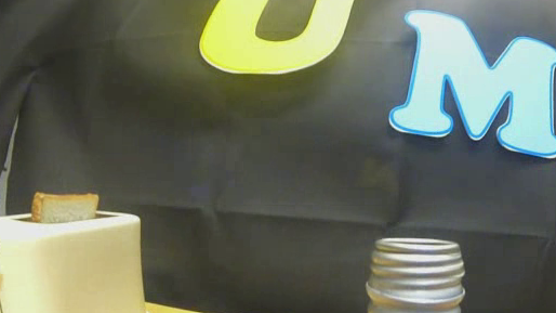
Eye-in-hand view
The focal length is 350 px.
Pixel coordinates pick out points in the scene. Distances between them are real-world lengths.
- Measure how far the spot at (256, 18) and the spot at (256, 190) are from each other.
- ~0.384 meters
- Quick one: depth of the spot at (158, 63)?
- ~0.673 meters
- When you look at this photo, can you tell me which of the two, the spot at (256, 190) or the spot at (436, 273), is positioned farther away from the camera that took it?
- the spot at (256, 190)
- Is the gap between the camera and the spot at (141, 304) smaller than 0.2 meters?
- no
